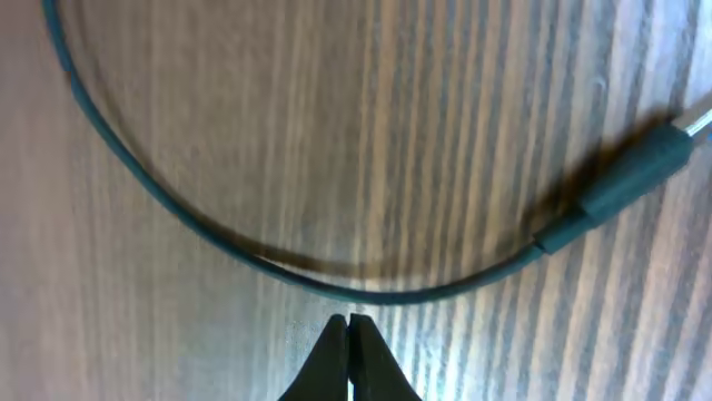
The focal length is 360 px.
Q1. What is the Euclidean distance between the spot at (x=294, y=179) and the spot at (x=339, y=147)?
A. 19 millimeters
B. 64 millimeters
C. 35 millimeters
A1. A.

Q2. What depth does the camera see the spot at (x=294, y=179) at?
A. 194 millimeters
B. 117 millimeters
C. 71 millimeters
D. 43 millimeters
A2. B.

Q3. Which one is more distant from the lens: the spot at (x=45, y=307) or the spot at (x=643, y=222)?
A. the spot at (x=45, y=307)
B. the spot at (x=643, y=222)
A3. A.

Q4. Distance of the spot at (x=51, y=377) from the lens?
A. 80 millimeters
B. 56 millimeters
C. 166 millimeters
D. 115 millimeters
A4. C.

